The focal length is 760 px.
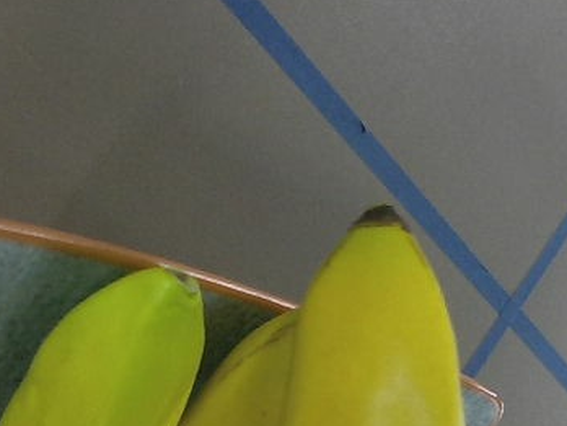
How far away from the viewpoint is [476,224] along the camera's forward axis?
338 mm

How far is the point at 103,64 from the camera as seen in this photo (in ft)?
0.759

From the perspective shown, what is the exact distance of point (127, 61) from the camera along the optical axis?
0.235m

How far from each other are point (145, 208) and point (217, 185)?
0.088 ft

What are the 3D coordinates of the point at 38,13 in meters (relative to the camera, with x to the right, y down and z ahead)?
(-0.071, -0.057, 0.218)

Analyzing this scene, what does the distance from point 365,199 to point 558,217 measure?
0.402 ft

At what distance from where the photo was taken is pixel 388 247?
16.9 centimetres

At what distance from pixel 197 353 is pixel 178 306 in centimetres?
1.6

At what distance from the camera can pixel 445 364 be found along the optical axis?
158 millimetres

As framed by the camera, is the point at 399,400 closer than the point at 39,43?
Yes

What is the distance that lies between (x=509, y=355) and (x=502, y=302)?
0.099 ft

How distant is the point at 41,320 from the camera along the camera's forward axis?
0.179 m

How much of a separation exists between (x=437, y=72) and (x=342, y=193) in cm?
6.4

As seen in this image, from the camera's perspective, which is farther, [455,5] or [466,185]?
[466,185]

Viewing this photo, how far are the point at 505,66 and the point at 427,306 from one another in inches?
7.55

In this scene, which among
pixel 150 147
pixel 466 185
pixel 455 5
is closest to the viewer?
pixel 150 147

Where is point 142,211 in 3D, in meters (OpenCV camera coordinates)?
(-0.046, -0.001, 0.250)

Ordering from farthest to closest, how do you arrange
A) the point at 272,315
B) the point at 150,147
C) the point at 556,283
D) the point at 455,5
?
the point at 556,283
the point at 455,5
the point at 150,147
the point at 272,315

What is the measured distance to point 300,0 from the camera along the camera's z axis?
0.263 meters

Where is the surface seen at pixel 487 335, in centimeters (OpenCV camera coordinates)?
(9.8, 5.8, 36.0)

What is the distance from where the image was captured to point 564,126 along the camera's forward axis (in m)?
0.355

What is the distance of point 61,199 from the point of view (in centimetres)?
23.4

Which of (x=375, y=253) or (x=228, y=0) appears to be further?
(x=228, y=0)
